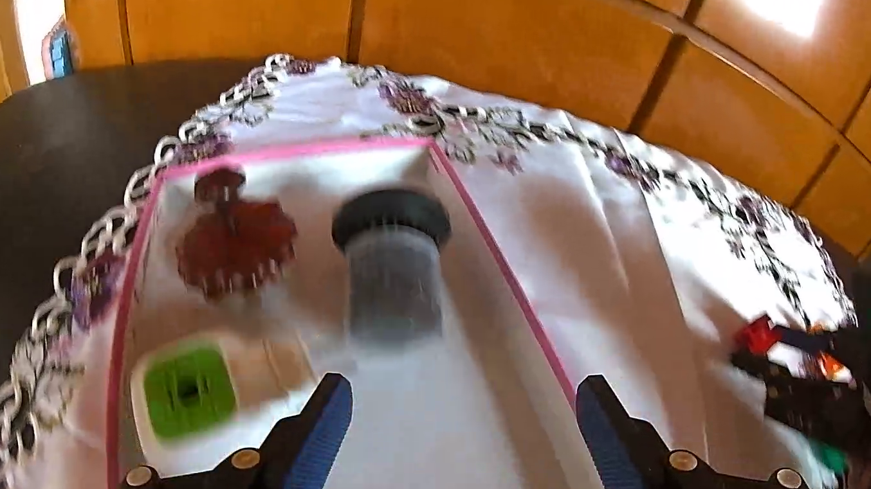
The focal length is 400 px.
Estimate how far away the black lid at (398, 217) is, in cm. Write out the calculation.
Actual span: about 5.2 cm
Opposite edges: (334, 220), (448, 216)
Span in the image = sqrt((448 - 334)^2 + (220 - 216)^2) = 114 px
Depth = focal length * actual span / span in the image = 400 * 5.2 / 114 = 18.2 cm
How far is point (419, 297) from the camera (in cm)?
15.5
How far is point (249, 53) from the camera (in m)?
0.40
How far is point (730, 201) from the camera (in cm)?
39.4
